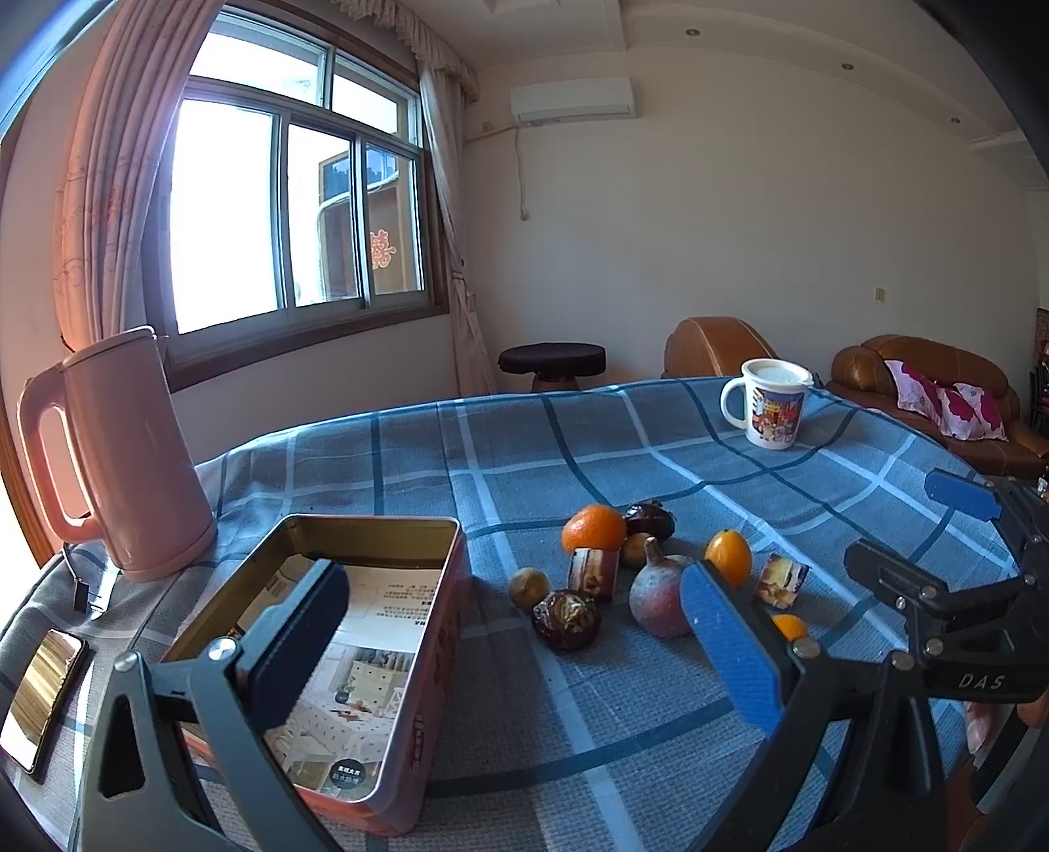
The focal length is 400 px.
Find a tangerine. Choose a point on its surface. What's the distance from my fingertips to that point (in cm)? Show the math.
Where the fingertips would meet: pixel (511, 553), depth ≈ 13.1 cm
Tangerine: pixel (598, 527), depth ≈ 27.1 cm
Ahead = object depth − fingertip depth = 27.1 − 13.1 = 14.0 cm
Right of the fingertips ≈ 6.0 cm
Down from the fingertips ≈ 2.0 cm
Total distance = √(ahead² + right² + down²) = √(14.0² + 6.0² + 2.0²) = 15.4 cm
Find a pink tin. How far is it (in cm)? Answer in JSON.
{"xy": [387, 693], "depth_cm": 18.3}
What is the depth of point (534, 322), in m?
2.529
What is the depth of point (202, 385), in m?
0.903
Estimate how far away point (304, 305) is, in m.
1.359
